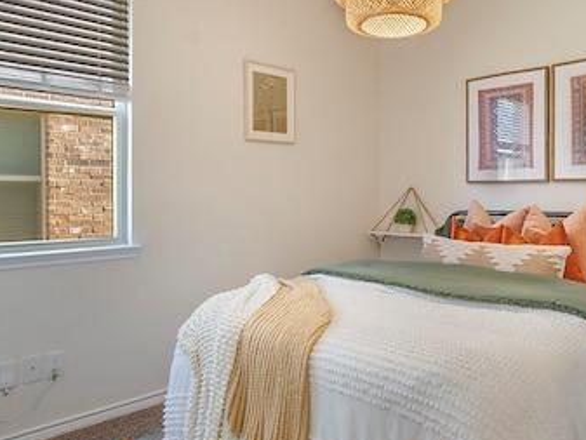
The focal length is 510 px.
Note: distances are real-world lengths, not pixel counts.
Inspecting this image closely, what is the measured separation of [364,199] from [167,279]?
65.7 inches

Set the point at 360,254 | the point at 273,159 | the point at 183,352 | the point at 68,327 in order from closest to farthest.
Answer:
1. the point at 183,352
2. the point at 68,327
3. the point at 273,159
4. the point at 360,254

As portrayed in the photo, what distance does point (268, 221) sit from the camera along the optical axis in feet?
11.1

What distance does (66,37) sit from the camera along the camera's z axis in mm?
2565

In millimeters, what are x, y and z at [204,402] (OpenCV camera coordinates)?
(-309, 659, 1945)

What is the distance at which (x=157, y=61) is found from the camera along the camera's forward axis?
2828 millimetres

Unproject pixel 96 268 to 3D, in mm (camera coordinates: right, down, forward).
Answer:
(-956, 235, 2702)

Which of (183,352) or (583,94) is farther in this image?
(583,94)

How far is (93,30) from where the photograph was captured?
104 inches

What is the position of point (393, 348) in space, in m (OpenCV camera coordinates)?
(0.30, 0.38, 1.49)

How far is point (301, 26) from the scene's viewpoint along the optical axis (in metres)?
3.50

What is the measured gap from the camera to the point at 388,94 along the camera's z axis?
156 inches

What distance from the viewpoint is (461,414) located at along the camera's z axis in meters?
1.24

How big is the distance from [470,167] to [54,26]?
2569 mm

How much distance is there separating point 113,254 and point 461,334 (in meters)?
1.86

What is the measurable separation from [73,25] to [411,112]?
7.59ft

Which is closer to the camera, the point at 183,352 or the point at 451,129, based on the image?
the point at 183,352

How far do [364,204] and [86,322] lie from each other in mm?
2105

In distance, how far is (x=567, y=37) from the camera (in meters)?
2.91

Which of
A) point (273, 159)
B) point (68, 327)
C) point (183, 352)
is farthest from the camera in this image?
point (273, 159)

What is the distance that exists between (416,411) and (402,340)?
249 millimetres

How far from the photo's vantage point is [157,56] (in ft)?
9.28
